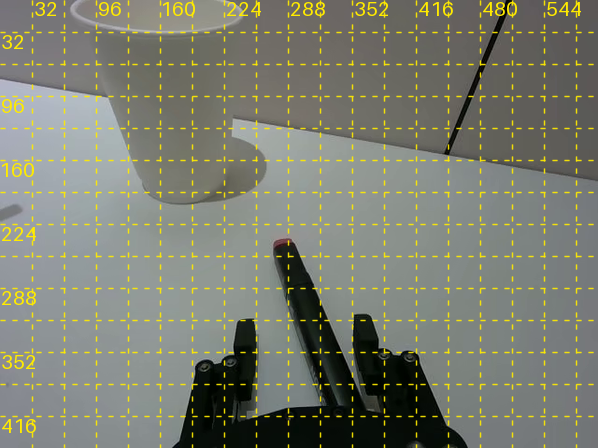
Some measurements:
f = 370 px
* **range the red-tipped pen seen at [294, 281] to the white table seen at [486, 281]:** 13.0 centimetres
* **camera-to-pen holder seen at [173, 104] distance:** 20.6 centimetres
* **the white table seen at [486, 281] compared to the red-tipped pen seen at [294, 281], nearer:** the red-tipped pen
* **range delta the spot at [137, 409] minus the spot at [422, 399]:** 3.5 centimetres
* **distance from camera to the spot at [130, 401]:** 16.9 centimetres
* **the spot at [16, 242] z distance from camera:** 22.6 centimetres
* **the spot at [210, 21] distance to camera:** 23.9 centimetres
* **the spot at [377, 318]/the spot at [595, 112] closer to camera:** the spot at [377, 318]
